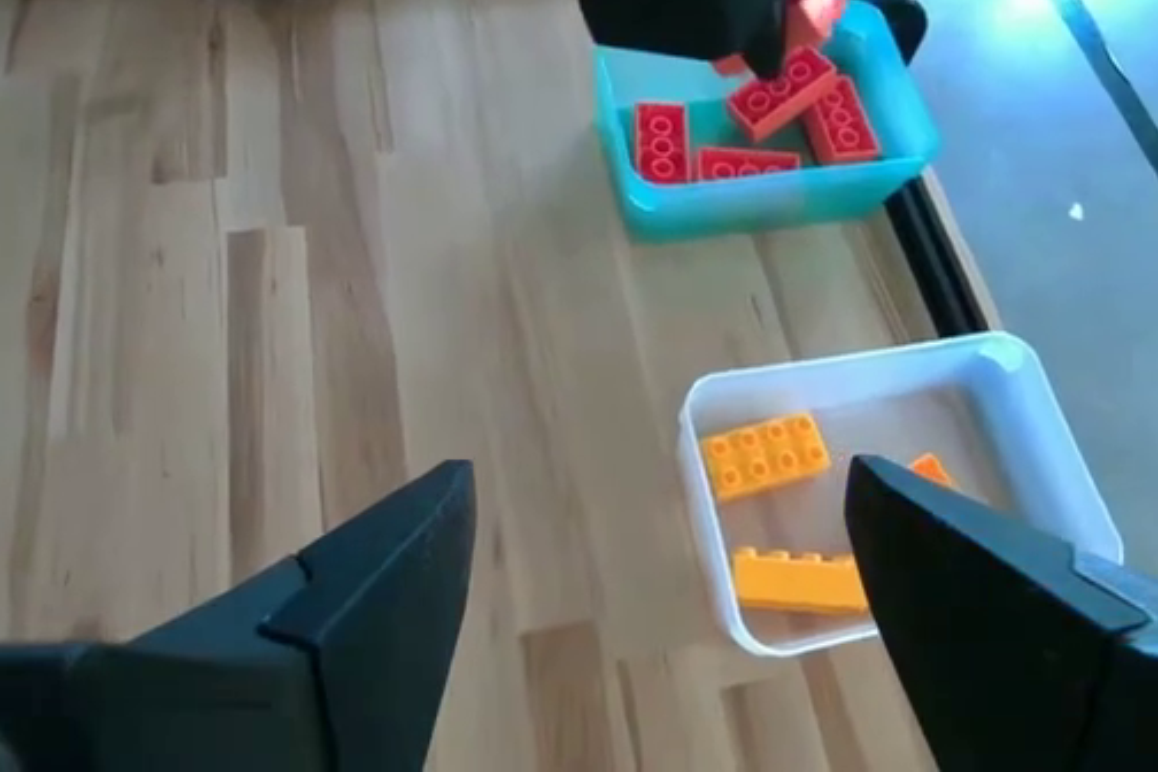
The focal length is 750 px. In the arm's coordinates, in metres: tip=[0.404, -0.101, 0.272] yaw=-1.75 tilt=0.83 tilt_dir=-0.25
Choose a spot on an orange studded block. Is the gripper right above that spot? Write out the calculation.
Orange studded block: at (770, 102)
Going straight down, the gripper lands at: (570, 658)
Offset right in the image ≈ 0.117 m
Offset up in the image ≈ 0.328 m
Image right, in the arm's axes = (cos(yaw), sin(yaw)) = (cos(-1.75), sin(-1.75)) = (-0.178, -0.984)
Image up, in the arm's axes = (-sin(yaw), cos(yaw)) = (0.984, -0.178)
Move = offset right × image right + offset up × image up = 0.117 × (-0.178, -0.984) + 0.328 × (0.984, -0.178) = (0.302, -0.174) m
New position = tip + move = (0.404, -0.101) + (0.302, -0.174) = (0.706, -0.275) m
Length of the move = √(0.302² + (-0.174)²) = 0.349 m
Lined up (within 0.02 m)? 0.349 ≥ 0.02, so no
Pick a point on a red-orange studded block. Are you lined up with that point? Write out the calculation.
Red-orange studded block: at (662, 136)
Going straight down, the gripper lands at: (570, 658)
Offset right in the image ≈ 0.047 m
Offset up in the image ≈ 0.293 m
Image right, in the arm's axes = (cos(yaw), sin(yaw)) = (cos(-1.75), sin(-1.75)) = (-0.178, -0.984)
Image up, in the arm's axes = (-sin(yaw), cos(yaw)) = (0.984, -0.178)
Move = offset right × image right + offset up × image up = 0.047 × (-0.178, -0.984) + 0.293 × (0.984, -0.178) = (0.280, -0.098) m
New position = tip + move = (0.404, -0.101) + (0.280, -0.098) = (0.684, -0.199) m
Length of the move = √(0.280² + (-0.098)²) = 0.297 m
Lined up (within 0.02 m)? 0.297 ≥ 0.02, so no
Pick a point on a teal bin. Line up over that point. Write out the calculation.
Teal bin: at (821, 194)
Going straight down, the gripper lands at: (570, 658)
Offset right in the image ≈ 0.138 m
Offset up in the image ≈ 0.252 m
Image right, in the arm's axes = (cos(yaw), sin(yaw)) = (cos(-1.75), sin(-1.75)) = (-0.178, -0.984)
Image up, in the arm's axes = (-sin(yaw), cos(yaw)) = (0.984, -0.178)
Move = offset right × image right + offset up × image up = 0.138 × (-0.178, -0.984) + 0.252 × (0.984, -0.178) = (0.223, -0.181) m
New position = tip + move = (0.404, -0.101) + (0.223, -0.181) = (0.627, -0.282) m
Length of the move = √(0.223² + (-0.181)²) = 0.287 m
Lined up before moving (within 0.02 m)? 0.287 ≥ 0.02, so no
